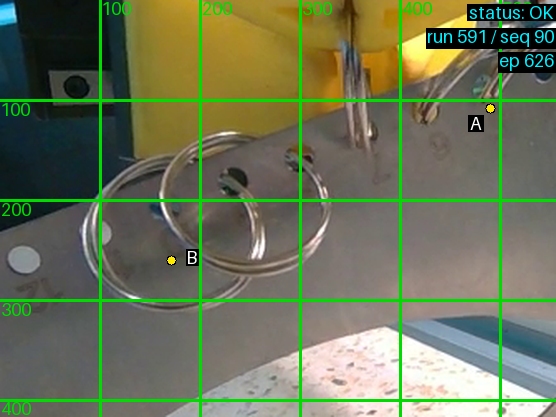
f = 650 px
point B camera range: 100 mm
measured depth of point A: 109 mm
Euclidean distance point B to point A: 59 mm
